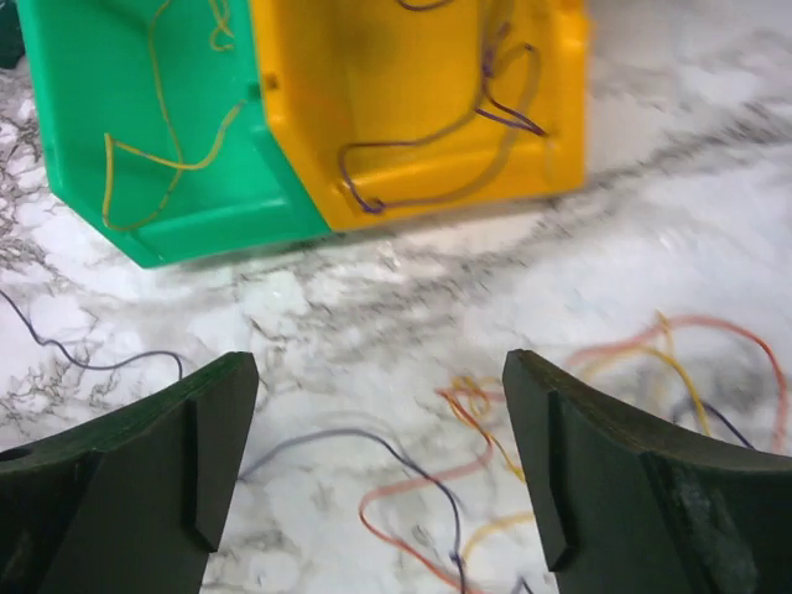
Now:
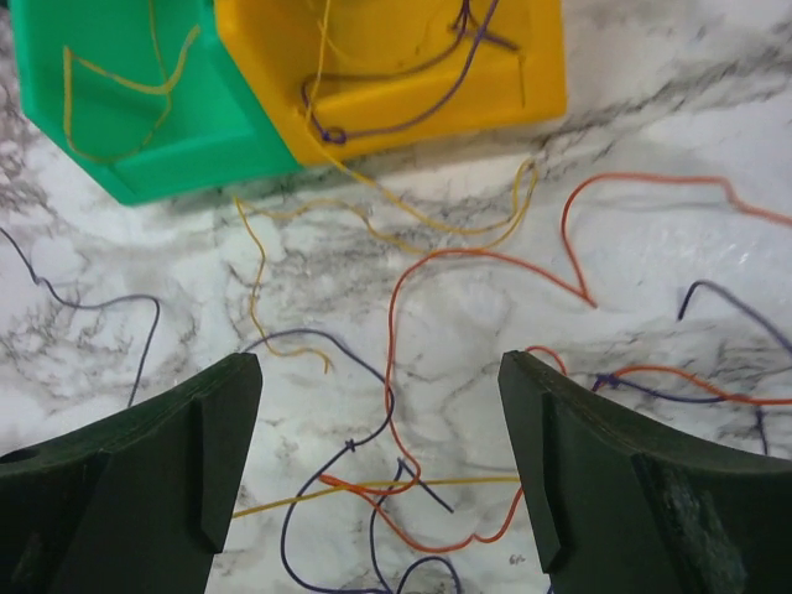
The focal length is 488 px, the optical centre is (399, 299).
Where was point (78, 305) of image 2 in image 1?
[89, 364]
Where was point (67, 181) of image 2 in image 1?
[67, 238]
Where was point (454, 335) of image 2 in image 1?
[481, 379]
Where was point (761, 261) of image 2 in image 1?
[747, 304]
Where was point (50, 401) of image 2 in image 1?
hidden
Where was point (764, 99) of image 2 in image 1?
[742, 166]
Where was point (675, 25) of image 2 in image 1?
[662, 100]
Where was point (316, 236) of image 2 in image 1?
[339, 290]
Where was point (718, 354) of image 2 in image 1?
[715, 385]
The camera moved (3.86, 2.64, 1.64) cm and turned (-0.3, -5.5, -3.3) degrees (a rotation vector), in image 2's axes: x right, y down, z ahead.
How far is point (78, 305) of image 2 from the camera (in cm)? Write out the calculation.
Same point in image 1: (89, 364)
Lens distortion: small
With the camera's turn undone = (89, 364) rotated by (0.3, 5.5, 3.3) degrees = (148, 342)
Disparity in x = 148 - 78 = 70 px
Pixels from centre = 148 - 399 = -251 px
Depth = (focal length · move right - pixels from centre · move ahead) / disparity = (488 · 3.86 - (-251) · 1.64) / 70 = (1883.68 - (-411.64)) / 70 = 2295.32 / 70 = 32.8 cm
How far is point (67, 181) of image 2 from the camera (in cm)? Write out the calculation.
Same point in image 1: (67, 238)
Lens distortion: small
With the camera's turn undone = (67, 238) rotated by (0.3, 5.5, 3.3) degrees = (135, 222)
Disparity in x = 135 - 67 = 68 px
Pixels from centre = 135 - 399 = -264 px
Depth = (focal length · move right - pixels from centre · move ahead) / disparity = (488 · 3.86 - (-264) · 1.64) / 68 = (1883.68 - (-432.96)) / 68 = 2316.64 / 68 = 34.1 cm
